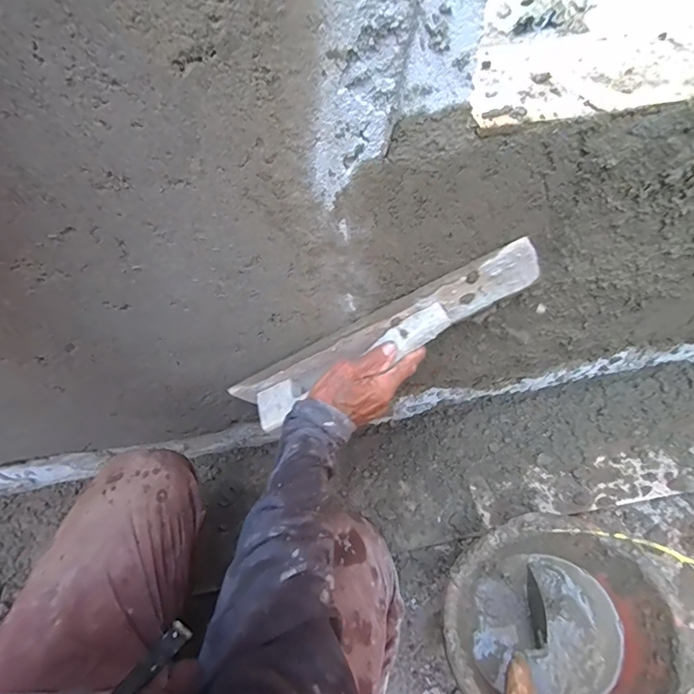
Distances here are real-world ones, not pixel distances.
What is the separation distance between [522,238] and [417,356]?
0.590 feet

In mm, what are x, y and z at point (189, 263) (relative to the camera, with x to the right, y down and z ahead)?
(-150, -80, 438)

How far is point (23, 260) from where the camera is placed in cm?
40.0

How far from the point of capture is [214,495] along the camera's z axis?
854 millimetres

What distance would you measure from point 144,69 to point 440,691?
864 millimetres

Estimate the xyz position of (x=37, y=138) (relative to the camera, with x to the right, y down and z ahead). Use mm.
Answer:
(-212, -143, 315)

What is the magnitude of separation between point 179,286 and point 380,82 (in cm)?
26.8

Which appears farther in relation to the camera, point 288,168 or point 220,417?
point 220,417

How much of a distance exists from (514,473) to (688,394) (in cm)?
40.9

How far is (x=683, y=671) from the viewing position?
21.76 inches

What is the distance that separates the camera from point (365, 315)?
56.0 centimetres

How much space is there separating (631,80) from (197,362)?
544 millimetres

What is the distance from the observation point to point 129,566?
512 mm

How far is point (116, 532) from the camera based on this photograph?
517mm

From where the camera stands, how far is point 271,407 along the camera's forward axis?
622 millimetres

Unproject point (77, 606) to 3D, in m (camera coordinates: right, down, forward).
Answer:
(-0.278, 0.267, 0.474)

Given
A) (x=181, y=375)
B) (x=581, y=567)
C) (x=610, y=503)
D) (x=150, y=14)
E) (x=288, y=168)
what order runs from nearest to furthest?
1. (x=150, y=14)
2. (x=288, y=168)
3. (x=181, y=375)
4. (x=581, y=567)
5. (x=610, y=503)

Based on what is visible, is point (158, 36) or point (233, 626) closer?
point (158, 36)

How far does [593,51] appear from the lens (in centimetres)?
43.3

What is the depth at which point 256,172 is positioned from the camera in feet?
1.212

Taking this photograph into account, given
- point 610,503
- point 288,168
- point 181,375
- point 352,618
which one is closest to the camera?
point 288,168

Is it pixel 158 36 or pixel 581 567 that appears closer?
pixel 158 36

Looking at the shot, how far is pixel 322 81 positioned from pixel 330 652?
0.461 m
